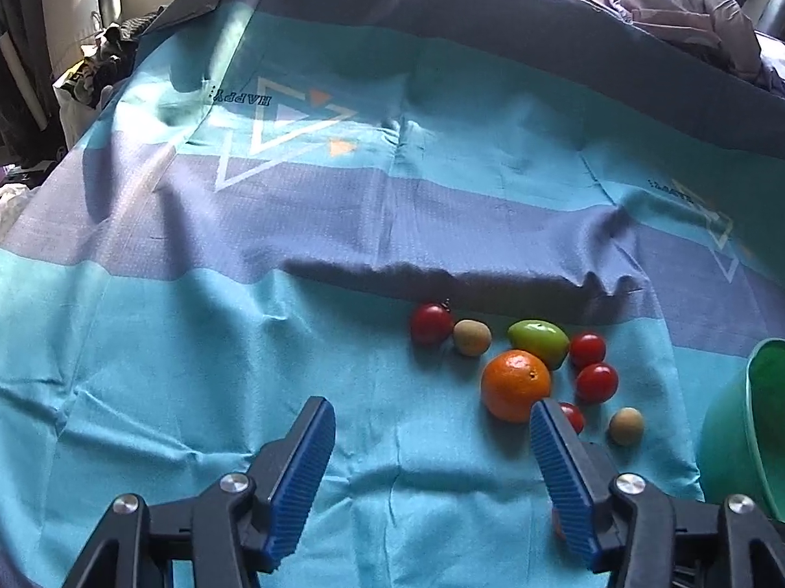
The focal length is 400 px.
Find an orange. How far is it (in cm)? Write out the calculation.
Position in the image: (517, 379)
Endpoints: (490, 412), (537, 357)
Span in the image = sqrt((537 - 490)^2 + (412 - 357)^2) = 72 px
Real span: about 4.5 cm
Distance from the camera = focal length * real span / span in the image = 400 * 4.5 / 72 = 25.0 cm
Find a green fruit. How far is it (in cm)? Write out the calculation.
Position in the image: (542, 339)
Endpoints: (514, 324), (566, 355)
Span in the image = sqrt((566 - 514)^2 + (355 - 324)^2) = 61 px
Real span: about 4.3 cm
Distance from the camera = focal length * real span / span in the image = 400 * 4.3 / 61 = 28.2 cm
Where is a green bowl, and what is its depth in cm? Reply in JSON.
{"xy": [754, 447], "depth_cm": 17.9}
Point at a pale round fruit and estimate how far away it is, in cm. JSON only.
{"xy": [470, 333], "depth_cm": 26.6}
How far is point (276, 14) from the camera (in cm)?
39.1
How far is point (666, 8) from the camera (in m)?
0.420
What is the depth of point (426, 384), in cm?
25.9
